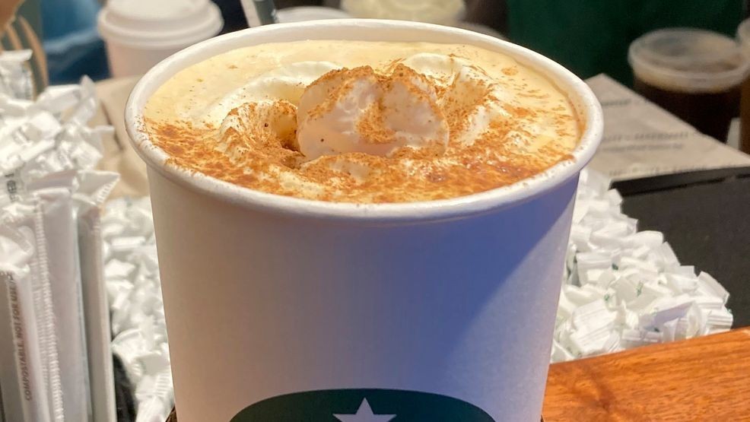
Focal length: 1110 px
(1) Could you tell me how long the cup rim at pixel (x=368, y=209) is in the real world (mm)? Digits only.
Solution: 90
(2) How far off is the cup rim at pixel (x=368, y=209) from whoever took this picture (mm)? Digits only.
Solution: 199
